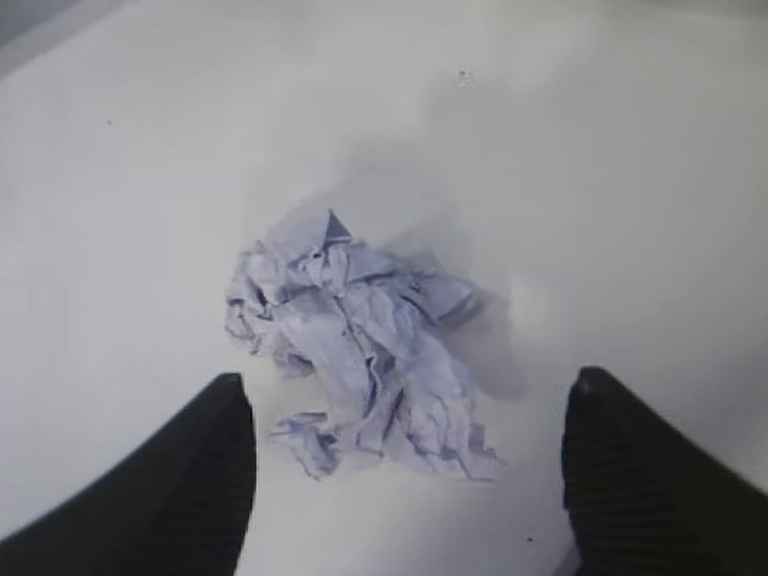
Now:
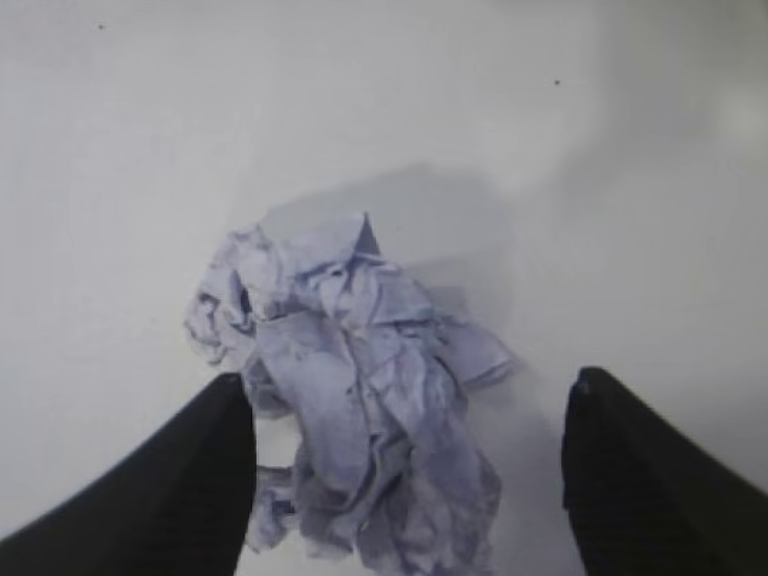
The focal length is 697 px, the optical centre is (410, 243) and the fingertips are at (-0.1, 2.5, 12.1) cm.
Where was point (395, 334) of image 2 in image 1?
[365, 285]
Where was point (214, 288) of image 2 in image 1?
[237, 292]
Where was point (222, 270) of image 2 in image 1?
[240, 278]
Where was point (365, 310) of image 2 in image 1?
[340, 274]
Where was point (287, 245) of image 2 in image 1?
[276, 244]
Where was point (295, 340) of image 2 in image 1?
[299, 309]
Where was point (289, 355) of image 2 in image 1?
[298, 320]
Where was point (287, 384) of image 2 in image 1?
[303, 343]
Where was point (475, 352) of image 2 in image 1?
[445, 293]
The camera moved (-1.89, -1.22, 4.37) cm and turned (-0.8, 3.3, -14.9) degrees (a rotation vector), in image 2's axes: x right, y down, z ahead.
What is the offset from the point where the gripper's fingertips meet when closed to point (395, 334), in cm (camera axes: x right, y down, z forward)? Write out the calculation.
Same point in image 1: (365, 285)
Lens distortion: small
Corrected for the turn = (365, 285) rotated by (0.8, -3.3, 14.9) degrees = (317, 257)
Parallax in x = 317 - 395 = -78 px
Pixels from centre = 317 - 410 = -93 px
Depth = (focal length * move right - pixels from centre * move ahead) / parallax = (697 * (-1.89) - (-93) * 4.37) / (-78) = (-1317.33 - (-406.41)) / (-78) = -910.92 / (-78) = 11.7 cm
Right of the camera = (x - centre x) * depth / focal length = (395 - 410) * 11.7 / 697 = -0.3 cm
Down from the camera = (y - centre y) * depth / focal length = (334 - 243) * 11.7 / 697 = 1.5 cm
From the fingertips = (right, down, depth) - fingertips = (-0.3, 1.5, 11.7) - (-0.1, 2.5, 12.1) = (-0.2, -1.0, -0.4) cm
Would the fingertips close on that exact spot? maybe
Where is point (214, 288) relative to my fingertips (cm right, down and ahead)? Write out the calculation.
Same point in image 1: (237, 292)
Lens distortion: small
Corrected for the turn = (237, 292) rotated by (0.8, -3.3, 14.9) degrees = (189, 231)
Parallax in y = 231 - 288 = -57 px
Pixels from centre = 231 - 243 = -12 px
Depth = (focal length * move down - pixels from centre * move ahead) / parallax = (697 * (-1.22) - (-12) * 4.37) / (-57) = (-850.34 - (-52.44)) / (-57) = -797.9 / (-57) = 14.0 cm
Right of the camera = (x - centre x) * depth / focal length = (214 - 410) * 14.0 / 697 = -3.9 cm
Down from the camera = (y - centre y) * depth / focal length = (288 - 243) * 14.0 / 697 = 0.9 cm
From the fingertips = (right, down, depth) - fingertips = (-3.9, 0.9, 14.0) - (-0.1, 2.5, 12.1) = (-3.8, -1.6, 1.9) cm
Would the fingertips close on that exact spot? no
